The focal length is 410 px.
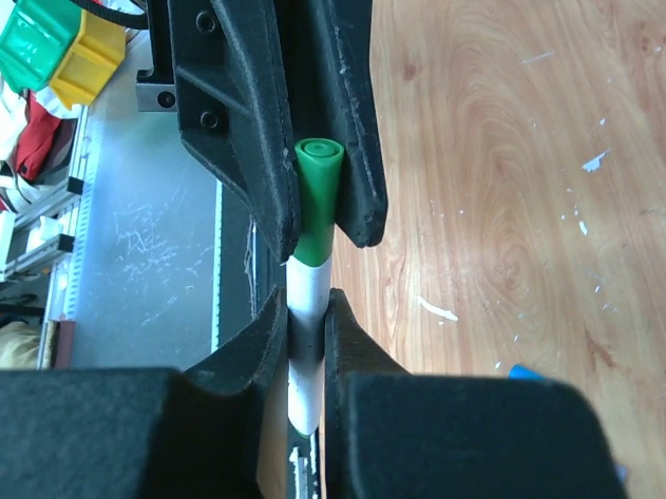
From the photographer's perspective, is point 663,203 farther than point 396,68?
No

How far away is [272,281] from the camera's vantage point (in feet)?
1.303

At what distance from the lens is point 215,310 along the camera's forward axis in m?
0.433

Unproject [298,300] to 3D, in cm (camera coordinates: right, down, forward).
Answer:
(-1.0, 1.4, 11.4)

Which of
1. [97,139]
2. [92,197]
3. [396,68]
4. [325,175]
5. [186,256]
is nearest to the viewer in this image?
[325,175]

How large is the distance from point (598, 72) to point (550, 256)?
0.127m

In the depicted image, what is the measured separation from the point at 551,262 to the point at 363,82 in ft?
0.699

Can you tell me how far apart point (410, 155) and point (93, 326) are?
51.1 centimetres

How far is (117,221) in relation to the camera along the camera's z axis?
0.617 metres

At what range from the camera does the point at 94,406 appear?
0.105 feet

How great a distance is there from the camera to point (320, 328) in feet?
0.395

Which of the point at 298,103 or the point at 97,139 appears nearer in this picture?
the point at 298,103

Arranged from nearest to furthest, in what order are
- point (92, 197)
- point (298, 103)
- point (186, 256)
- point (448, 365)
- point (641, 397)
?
1. point (298, 103)
2. point (641, 397)
3. point (448, 365)
4. point (186, 256)
5. point (92, 197)

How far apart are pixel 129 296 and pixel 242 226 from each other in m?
0.222

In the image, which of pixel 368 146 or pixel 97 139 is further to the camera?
pixel 97 139

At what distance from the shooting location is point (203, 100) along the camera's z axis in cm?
13.5

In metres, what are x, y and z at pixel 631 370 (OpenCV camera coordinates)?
(0.163, 0.066, 0.223)

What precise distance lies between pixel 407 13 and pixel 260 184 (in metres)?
0.355

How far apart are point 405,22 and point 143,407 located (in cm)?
41.8

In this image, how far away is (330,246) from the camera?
10.6cm

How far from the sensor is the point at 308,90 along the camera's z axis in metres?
0.116

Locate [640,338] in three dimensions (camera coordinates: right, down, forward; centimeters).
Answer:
(16.8, 4.9, 22.5)

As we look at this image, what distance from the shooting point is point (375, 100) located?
0.376 m
